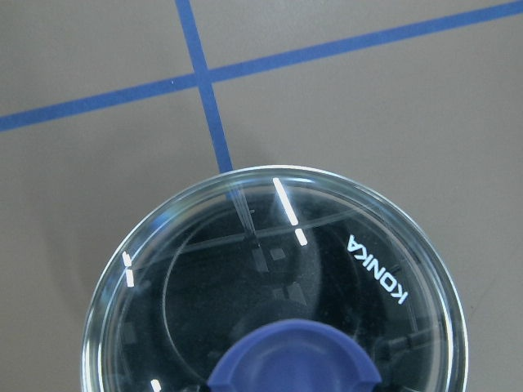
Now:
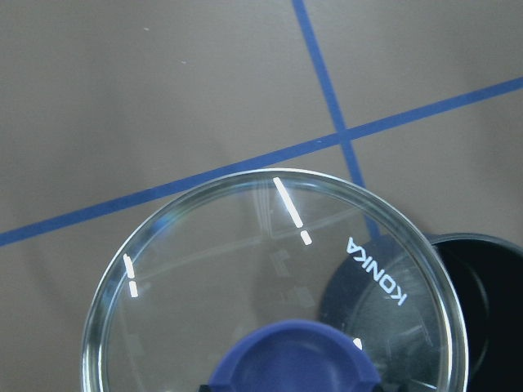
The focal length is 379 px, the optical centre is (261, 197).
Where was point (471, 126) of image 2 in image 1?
[361, 76]
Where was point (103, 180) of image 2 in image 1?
out of view
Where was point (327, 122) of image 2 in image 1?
[183, 59]
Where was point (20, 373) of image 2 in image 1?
out of view
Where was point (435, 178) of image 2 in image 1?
[313, 135]
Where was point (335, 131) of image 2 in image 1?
[193, 70]
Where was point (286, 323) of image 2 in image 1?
moved
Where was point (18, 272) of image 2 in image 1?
out of view
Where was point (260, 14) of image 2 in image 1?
out of view
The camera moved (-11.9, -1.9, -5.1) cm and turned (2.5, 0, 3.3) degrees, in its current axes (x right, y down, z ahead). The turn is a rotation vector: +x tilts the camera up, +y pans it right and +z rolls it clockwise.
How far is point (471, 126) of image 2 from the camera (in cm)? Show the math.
In image 1: (361, 76)
Lens distortion: small
Corrected for the turn = (361, 76) rotated by (-2.5, 0, -3.3) degrees = (353, 89)
Shift in x = 353 − 471 = -118 px
Pixels from centre = 353 − 261 = 92 px
Depth = (focal length × move right − pixels from centre × move ahead) / shift = (379 × (-11.9) − 92 × (-5.1)) / (-118) = (-4510.1 − (-469.2)) / (-118) = -4040.9 / (-118) = 34.2 cm
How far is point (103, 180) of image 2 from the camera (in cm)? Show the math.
In image 1: out of view, so can't triangulate
Depth by eye ≈ 31.2 cm
